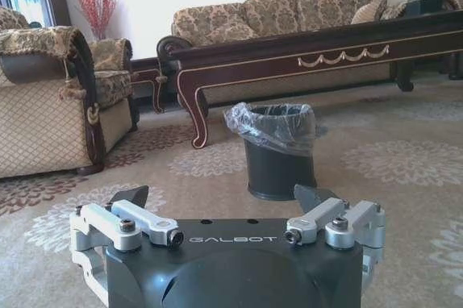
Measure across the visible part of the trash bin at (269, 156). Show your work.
Real size ≈ 32.3 cm
Opposite edges: (269, 105), (270, 199)
Apparent size = √((270 - 269)² + (199 - 105)²) = 94 px
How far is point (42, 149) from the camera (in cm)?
142.0
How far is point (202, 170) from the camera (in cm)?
133.3
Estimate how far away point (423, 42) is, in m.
1.565
